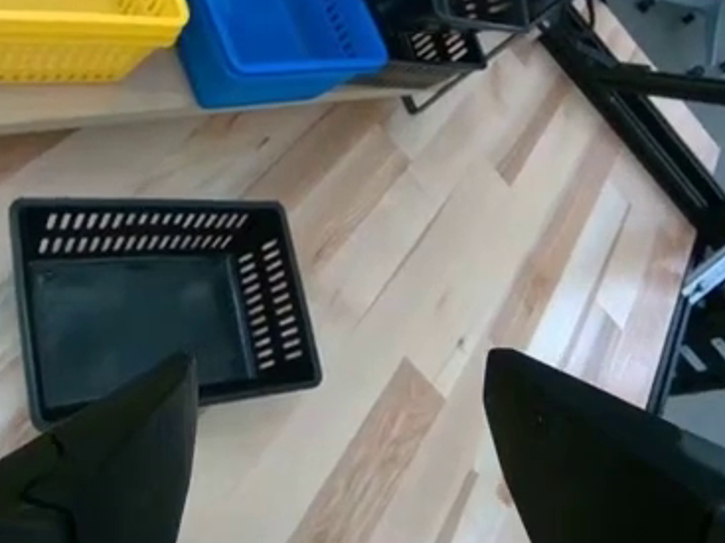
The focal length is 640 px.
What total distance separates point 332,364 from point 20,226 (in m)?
0.221

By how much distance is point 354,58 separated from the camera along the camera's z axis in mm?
376

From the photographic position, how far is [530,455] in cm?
9.4

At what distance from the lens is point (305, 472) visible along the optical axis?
399 mm

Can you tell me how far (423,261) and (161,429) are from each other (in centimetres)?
45.1

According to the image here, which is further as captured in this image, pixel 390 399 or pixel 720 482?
pixel 390 399

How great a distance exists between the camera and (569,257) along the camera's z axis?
0.647 metres

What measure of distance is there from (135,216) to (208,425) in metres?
0.130

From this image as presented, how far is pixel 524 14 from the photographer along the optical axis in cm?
47.3

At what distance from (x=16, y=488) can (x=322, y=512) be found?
0.364 metres

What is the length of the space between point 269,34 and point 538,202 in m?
0.332

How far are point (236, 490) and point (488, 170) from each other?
0.381 m

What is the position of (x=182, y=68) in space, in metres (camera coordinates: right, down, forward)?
(-0.110, -0.124, 0.380)

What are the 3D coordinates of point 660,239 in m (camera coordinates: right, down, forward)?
(0.331, -0.036, 0.763)

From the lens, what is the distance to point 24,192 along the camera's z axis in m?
0.344

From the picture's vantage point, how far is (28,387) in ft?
0.914

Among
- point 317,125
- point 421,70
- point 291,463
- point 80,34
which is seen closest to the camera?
point 80,34

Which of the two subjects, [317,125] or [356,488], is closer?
[356,488]

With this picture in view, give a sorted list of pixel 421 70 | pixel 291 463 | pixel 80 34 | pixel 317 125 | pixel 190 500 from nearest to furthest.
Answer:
pixel 80 34 < pixel 190 500 < pixel 291 463 < pixel 421 70 < pixel 317 125

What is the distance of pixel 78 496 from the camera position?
0.188 ft

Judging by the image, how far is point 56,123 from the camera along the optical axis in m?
0.328

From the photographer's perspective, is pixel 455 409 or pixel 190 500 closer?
pixel 190 500

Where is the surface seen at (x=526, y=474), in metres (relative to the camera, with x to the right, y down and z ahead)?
(0.023, 0.029, 0.095)
